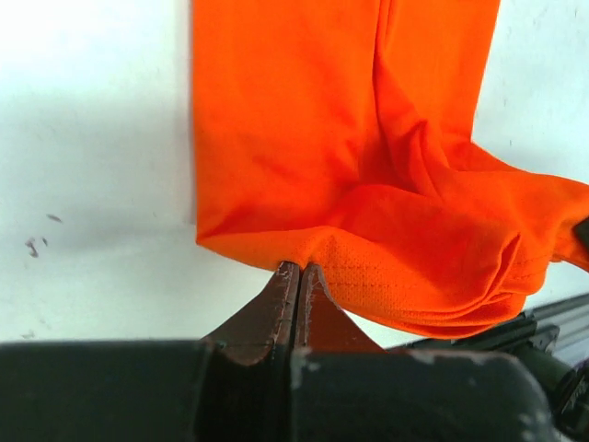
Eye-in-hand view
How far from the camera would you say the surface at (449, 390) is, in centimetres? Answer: ~3.0 cm.
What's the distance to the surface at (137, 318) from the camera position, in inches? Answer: ~8.7 in.
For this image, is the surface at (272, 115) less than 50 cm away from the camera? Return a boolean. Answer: True
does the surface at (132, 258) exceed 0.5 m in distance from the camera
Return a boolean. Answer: False
